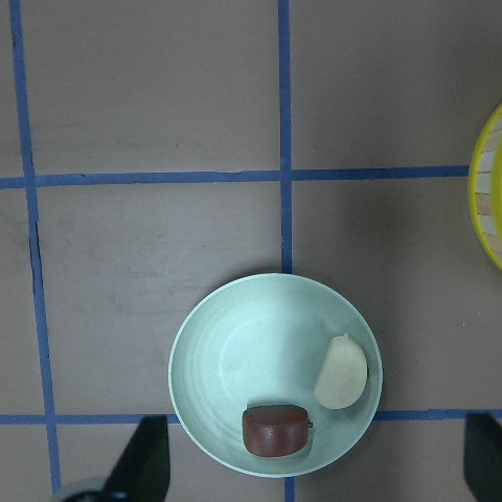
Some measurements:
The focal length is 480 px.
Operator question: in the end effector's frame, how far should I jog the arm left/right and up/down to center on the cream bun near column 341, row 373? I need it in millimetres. right 46 mm; down 80 mm
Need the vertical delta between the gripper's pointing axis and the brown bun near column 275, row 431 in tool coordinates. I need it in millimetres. down 134 mm
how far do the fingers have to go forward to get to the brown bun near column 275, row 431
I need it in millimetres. 266 mm
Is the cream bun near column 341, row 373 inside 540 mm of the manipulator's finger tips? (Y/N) Y
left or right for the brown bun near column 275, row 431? left
